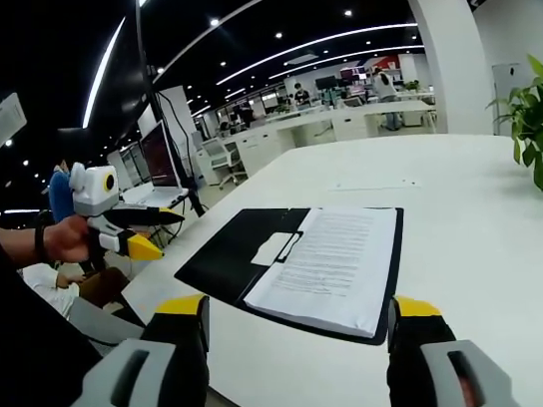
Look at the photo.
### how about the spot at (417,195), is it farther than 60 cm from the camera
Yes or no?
no

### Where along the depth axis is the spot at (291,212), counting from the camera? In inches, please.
22

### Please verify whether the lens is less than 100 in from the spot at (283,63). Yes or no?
no

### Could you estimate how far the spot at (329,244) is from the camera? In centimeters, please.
39

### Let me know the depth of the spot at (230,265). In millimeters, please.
451

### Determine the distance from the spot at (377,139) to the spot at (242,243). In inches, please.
35

